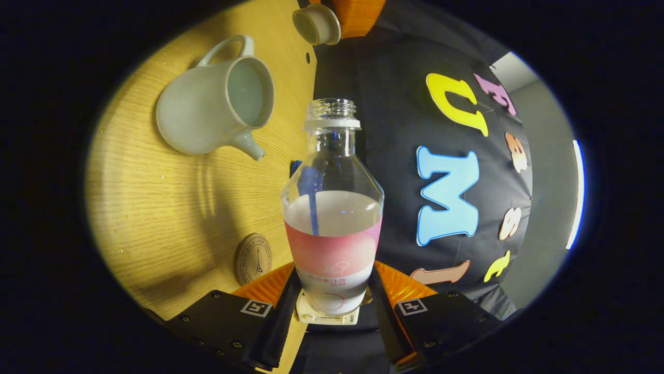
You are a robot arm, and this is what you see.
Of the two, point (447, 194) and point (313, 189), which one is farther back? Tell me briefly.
Point (447, 194) is deeper.

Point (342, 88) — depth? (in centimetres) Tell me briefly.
Estimated at 50.5 centimeters.

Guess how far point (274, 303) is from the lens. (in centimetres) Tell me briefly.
Depth: 7.0 centimeters.

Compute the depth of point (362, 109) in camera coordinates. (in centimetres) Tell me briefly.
It's roughly 50.5 centimeters from the lens.

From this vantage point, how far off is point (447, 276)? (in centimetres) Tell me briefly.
Estimated at 47.3 centimeters.

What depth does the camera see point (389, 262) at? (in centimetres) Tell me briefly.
50.2 centimeters from the camera.

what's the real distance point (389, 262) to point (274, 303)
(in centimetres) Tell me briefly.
Just about 52.7 centimeters.

